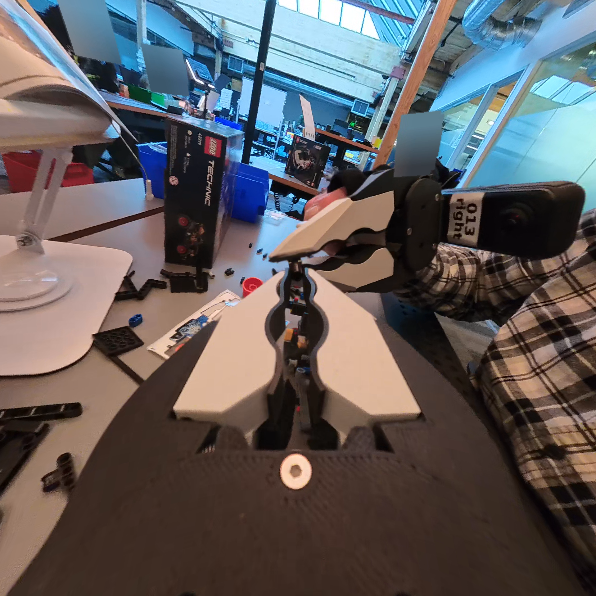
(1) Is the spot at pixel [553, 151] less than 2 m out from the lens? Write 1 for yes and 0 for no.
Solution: 0
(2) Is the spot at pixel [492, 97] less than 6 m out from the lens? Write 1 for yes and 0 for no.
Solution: 1
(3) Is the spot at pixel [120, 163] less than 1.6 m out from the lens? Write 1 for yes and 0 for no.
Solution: 0
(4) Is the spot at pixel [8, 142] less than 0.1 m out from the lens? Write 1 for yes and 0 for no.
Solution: 0
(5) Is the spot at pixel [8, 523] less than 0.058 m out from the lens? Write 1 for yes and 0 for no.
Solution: 0
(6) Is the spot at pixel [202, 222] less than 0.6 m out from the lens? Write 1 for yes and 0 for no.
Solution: 1
